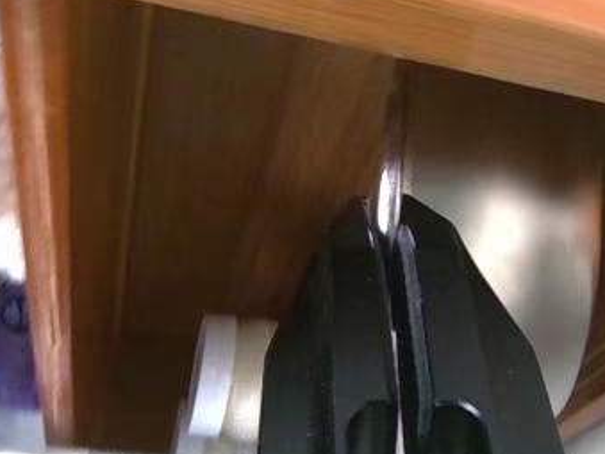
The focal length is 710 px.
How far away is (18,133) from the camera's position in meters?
0.149

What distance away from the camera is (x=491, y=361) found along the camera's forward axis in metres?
0.077

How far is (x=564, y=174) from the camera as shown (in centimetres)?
12.6

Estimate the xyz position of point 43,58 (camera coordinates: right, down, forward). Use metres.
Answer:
(-0.048, -0.031, 0.130)

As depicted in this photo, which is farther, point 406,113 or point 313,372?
point 406,113

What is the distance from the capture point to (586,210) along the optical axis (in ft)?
0.418

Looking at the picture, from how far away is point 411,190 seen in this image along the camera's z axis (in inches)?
4.67

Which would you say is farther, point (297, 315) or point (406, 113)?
point (406, 113)

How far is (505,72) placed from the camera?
0.305 ft

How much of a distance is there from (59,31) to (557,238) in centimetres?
9.8

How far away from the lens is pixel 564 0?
9.1 cm

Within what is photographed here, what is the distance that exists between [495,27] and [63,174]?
112 mm

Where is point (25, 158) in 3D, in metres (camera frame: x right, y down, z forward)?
(-0.061, -0.015, 0.156)

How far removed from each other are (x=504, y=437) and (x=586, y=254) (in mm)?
68

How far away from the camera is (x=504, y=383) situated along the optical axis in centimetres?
7.5
